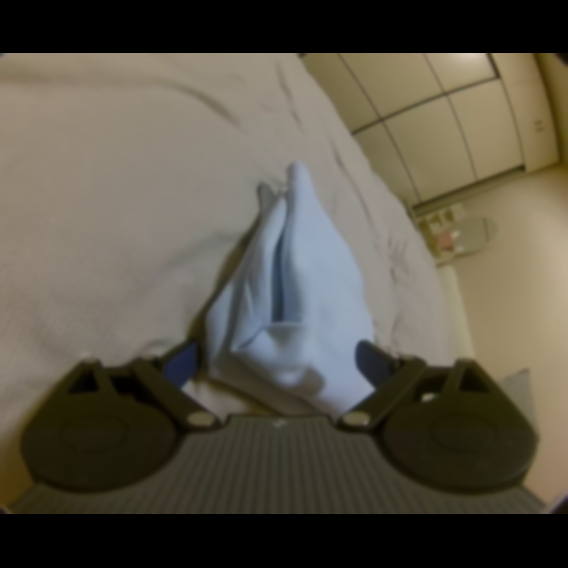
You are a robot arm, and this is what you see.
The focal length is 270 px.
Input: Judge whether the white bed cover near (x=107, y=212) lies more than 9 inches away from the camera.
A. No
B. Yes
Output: A. No
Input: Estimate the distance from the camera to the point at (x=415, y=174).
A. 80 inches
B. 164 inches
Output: A. 80 inches
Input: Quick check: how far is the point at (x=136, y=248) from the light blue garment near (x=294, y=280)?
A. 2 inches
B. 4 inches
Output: B. 4 inches
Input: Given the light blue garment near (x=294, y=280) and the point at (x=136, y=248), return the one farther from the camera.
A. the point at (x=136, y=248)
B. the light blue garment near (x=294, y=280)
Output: B. the light blue garment near (x=294, y=280)
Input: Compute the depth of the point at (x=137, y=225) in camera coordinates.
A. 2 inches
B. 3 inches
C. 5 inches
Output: C. 5 inches
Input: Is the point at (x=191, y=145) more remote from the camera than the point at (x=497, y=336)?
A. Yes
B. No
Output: B. No
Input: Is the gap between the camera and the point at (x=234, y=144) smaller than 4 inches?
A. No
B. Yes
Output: A. No
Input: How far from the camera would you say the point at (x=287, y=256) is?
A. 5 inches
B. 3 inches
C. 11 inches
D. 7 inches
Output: D. 7 inches
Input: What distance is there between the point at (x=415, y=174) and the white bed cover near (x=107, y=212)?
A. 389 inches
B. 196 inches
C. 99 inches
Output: C. 99 inches
